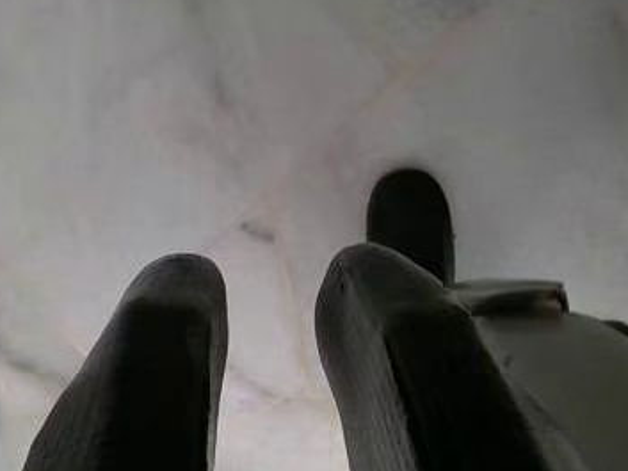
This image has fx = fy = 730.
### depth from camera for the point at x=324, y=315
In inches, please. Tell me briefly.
About 4.0 in.

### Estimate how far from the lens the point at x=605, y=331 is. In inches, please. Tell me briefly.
Around 9.7 in.

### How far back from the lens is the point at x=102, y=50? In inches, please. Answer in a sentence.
Its depth is about 25.9 in.

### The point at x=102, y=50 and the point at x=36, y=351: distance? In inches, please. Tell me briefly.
Roughly 11.7 in.

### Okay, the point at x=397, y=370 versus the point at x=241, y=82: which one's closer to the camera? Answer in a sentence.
That's the point at x=397, y=370.

